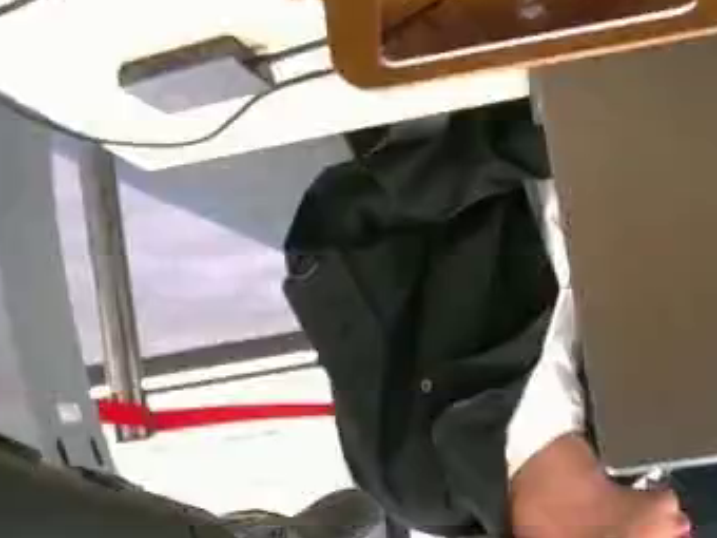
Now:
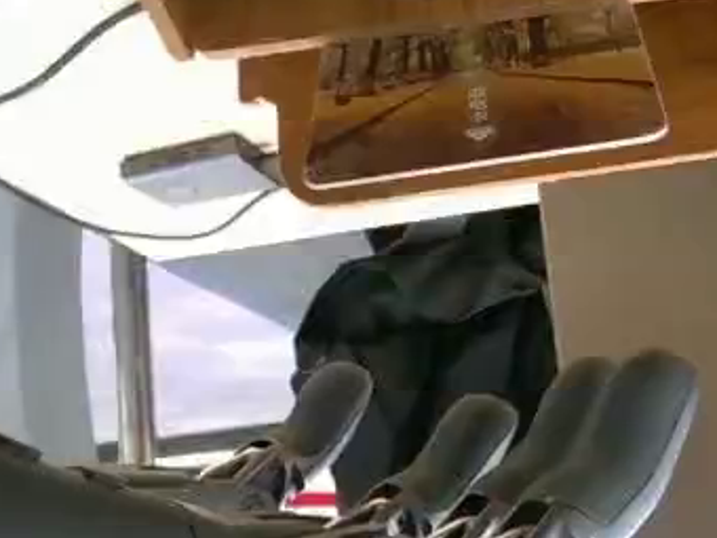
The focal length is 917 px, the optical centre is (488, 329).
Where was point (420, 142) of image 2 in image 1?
[479, 22]
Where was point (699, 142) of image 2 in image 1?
[711, 17]
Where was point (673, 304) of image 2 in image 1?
[671, 182]
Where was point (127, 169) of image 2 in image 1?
[125, 76]
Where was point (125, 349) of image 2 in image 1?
[103, 269]
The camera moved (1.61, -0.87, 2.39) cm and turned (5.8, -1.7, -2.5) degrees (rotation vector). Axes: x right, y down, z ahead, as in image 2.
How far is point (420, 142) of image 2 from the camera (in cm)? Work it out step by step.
Match in image 1: (479, 22)
Lens distortion: small
With the camera's turn undone = (479, 22) rotated by (-5.8, 1.7, 2.5) degrees = (517, 123)
Parallax in x = 517 - 420 = 97 px
Pixels from centre = 517 - 488 = 29 px
Depth = (focal length * move right - pixels from centre * move ahead) / parallax = (917 * 1.61 - 29 * 2.39) / 97 = (1476.37 - 69.31) / 97 = 1407.06 / 97 = 14.5 cm
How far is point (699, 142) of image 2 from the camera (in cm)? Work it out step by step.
Match in image 1: (711, 17)
Lens distortion: small
With the camera's turn undone = (711, 17) rotated by (-5.8, 1.7, 2.5) degrees = (745, 126)
Parallax in x = 745 - 699 = 46 px
Pixels from centre = 745 - 488 = 257 px
Depth = (focal length * move right - pixels from centre * move ahead) / parallax = (917 * 1.61 - 257 * 2.39) / 46 = (1476.37 - 614.23) / 46 = 862.14 / 46 = 18.7 cm
